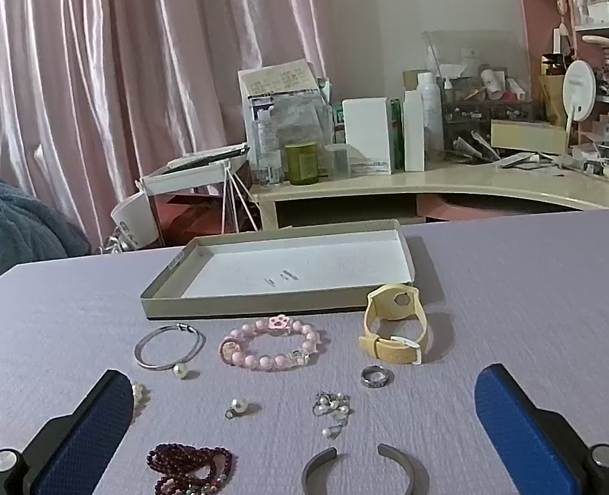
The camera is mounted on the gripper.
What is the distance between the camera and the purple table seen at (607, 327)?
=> 0.303m.
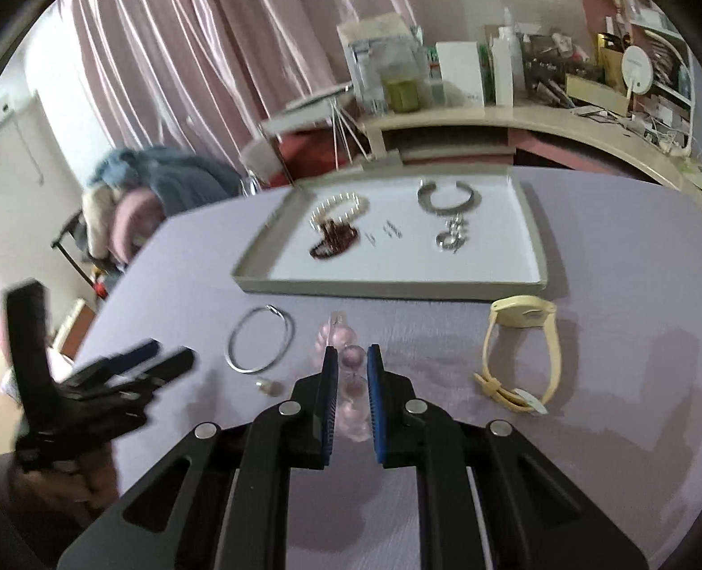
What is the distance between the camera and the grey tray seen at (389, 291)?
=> 0.220m.
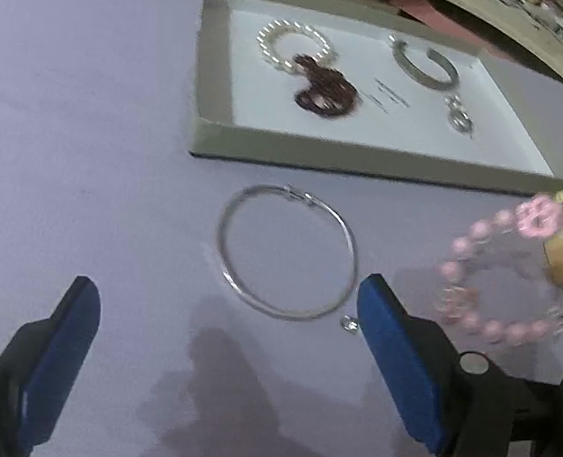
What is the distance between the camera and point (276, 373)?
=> 0.163m.
